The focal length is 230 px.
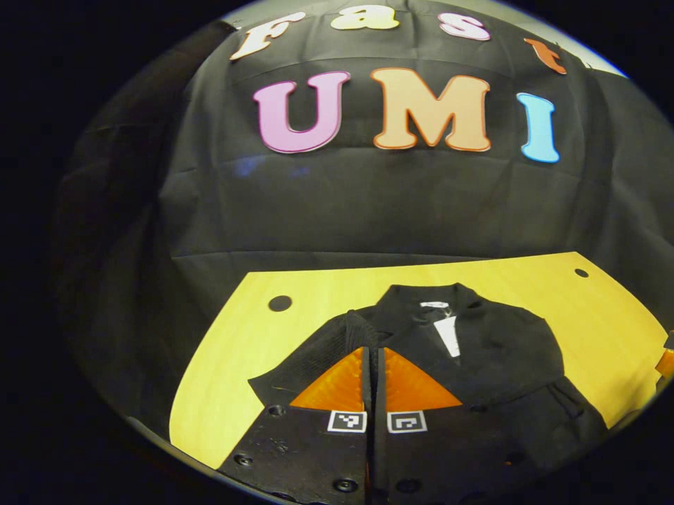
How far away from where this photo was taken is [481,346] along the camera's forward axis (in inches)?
9.64

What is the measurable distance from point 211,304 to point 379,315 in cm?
74.9

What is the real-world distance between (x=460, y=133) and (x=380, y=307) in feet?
1.80

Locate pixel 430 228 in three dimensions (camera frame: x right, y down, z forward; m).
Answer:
(0.267, -0.081, 0.594)

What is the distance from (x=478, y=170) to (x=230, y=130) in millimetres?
754

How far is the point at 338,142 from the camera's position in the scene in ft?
1.72

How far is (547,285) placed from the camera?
1.100 ft

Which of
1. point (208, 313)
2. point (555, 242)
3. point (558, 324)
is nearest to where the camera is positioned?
point (558, 324)

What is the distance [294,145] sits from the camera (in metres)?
0.54

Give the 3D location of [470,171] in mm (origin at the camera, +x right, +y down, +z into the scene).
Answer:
(358, -263, 498)

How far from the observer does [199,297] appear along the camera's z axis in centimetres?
76.3

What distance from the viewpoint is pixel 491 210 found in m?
0.53

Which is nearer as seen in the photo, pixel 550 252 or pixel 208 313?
pixel 550 252

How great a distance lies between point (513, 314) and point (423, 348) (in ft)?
0.59

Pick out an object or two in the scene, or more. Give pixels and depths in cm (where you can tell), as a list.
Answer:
- jacket (483, 351): 23.7 cm
- white label (448, 335): 28.6 cm
- yellow table (602, 315)

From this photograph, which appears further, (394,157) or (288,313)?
(394,157)

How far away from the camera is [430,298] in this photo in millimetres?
374

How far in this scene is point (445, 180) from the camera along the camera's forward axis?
1.728 ft
